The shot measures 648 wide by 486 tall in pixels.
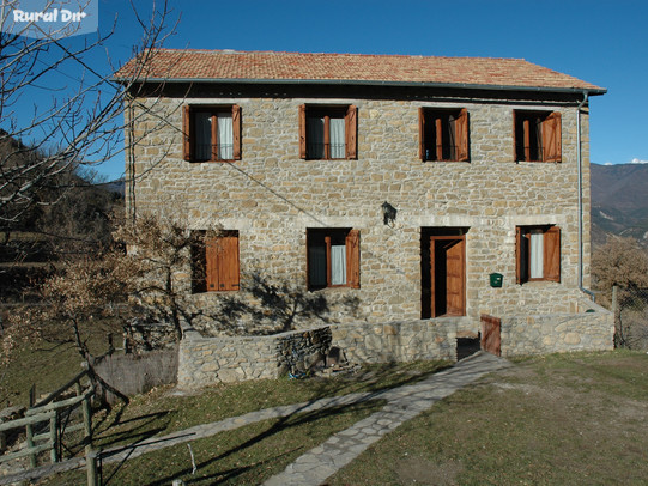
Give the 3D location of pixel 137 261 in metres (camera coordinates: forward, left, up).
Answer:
(8.81, 3.88, -0.38)

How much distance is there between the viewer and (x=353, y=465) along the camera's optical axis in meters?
5.16

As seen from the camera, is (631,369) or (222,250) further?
(222,250)

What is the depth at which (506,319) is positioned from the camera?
9358 mm

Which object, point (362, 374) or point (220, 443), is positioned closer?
point (220, 443)

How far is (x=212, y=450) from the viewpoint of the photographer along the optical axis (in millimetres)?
5855

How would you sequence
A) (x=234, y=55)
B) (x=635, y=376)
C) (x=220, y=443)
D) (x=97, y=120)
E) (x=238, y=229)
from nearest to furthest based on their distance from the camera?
(x=97, y=120) → (x=220, y=443) → (x=635, y=376) → (x=238, y=229) → (x=234, y=55)

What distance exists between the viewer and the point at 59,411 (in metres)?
6.85

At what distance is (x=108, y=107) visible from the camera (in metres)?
3.58

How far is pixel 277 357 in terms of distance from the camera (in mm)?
8387

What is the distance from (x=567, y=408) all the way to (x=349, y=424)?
3448 mm

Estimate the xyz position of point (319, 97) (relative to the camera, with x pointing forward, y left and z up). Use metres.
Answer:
(10.76, 0.12, 3.70)

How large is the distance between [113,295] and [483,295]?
9016mm

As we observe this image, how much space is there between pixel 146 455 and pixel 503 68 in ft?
42.4

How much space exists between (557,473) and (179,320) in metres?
8.18

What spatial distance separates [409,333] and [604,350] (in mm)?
4520

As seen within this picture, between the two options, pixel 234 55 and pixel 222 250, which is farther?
pixel 234 55

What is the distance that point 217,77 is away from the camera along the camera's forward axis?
1019 centimetres

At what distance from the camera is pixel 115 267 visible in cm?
864

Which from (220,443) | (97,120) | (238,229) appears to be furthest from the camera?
(238,229)

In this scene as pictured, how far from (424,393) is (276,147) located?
263 inches

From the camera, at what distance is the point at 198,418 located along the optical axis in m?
7.01

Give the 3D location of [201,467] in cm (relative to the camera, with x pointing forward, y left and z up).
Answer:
(542, 156, -287)
